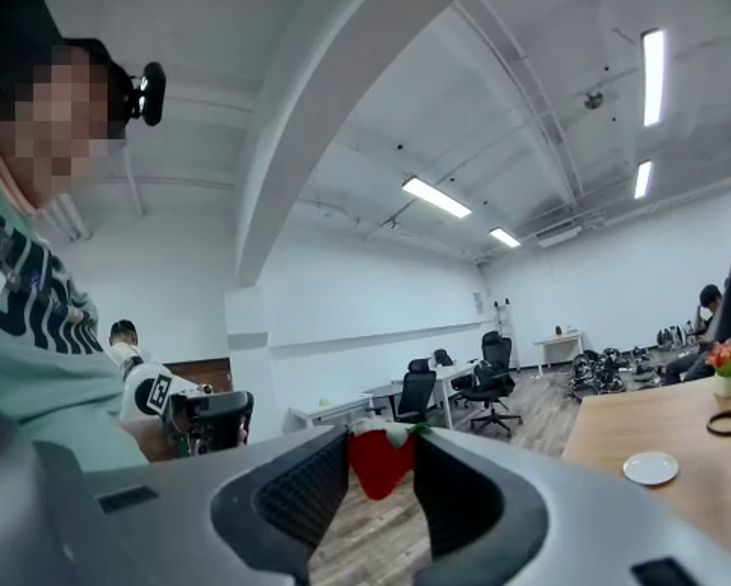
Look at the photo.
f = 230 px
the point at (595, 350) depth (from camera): 353 cm
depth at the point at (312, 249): 318 cm
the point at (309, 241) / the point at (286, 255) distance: 41 cm
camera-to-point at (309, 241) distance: 319 cm
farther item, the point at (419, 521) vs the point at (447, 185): The point at (447, 185)
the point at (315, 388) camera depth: 268 cm
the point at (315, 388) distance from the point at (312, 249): 187 cm
